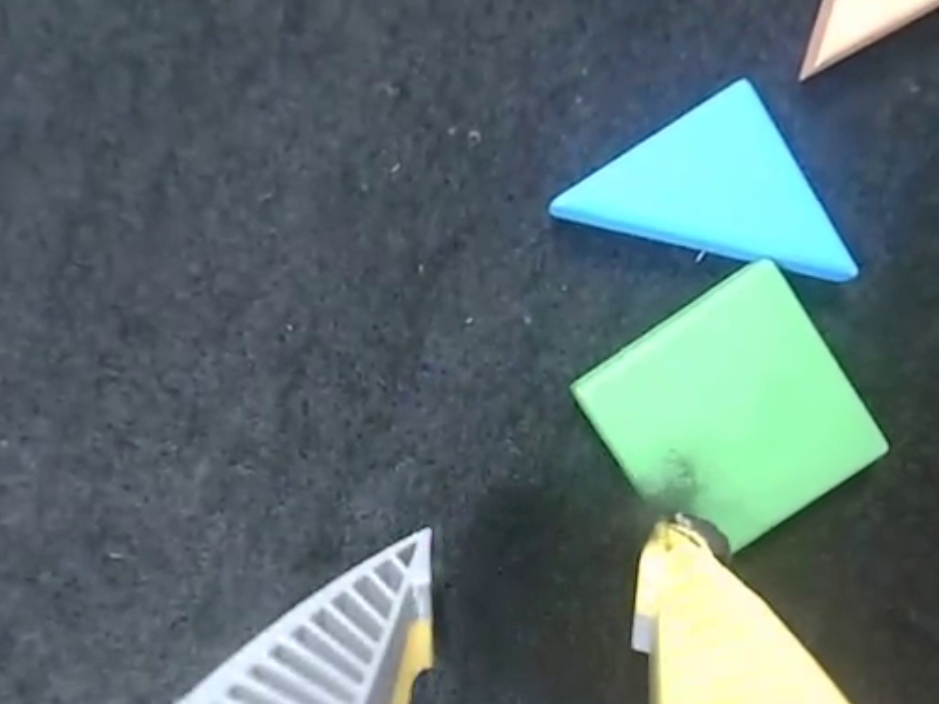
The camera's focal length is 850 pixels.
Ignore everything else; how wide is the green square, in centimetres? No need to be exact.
Approx. 3 cm.
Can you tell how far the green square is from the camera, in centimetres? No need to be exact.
Approx. 13 cm.
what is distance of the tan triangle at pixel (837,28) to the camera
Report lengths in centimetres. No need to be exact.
Approx. 13 cm.
